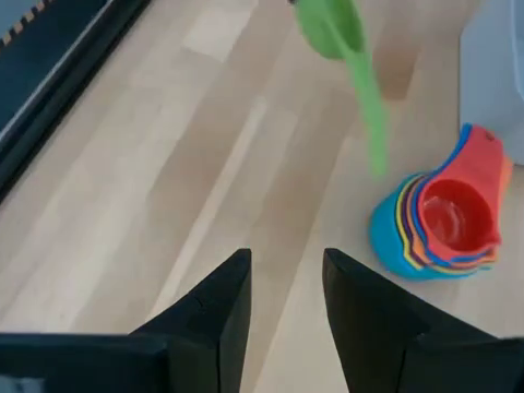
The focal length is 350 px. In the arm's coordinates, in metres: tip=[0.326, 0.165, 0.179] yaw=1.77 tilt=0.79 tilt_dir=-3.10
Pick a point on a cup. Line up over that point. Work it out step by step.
Cup: pixel (332, 27)
Spot straight below the gripper: (232, 321)
Gap right in the image ≈ 0.037 m
Gap up in the image ≈ 0.136 m
Image right, in the arm's axes = (cos(yaw), sin(yaw)) = (cos(1.77), sin(1.77)) = (-0.198, 0.980)
Image up, in the arm's axes = (-sin(yaw), cos(yaw)) = (-0.980, -0.198)
Move = gap right * image right + gap up * image up = 0.037 * (-0.198, 0.980) + 0.136 * (-0.980, -0.198) = (-0.141, 0.009) m
New position = tip + move = (0.326, 0.165) + (-0.141, 0.009) = (0.185, 0.174) m
Length of the move = sqrt((-0.141)^2 + 0.009^2) = 0.141 m
Lined up to begin with (within 0.02 m)? 0.141 >= 0.02, so no
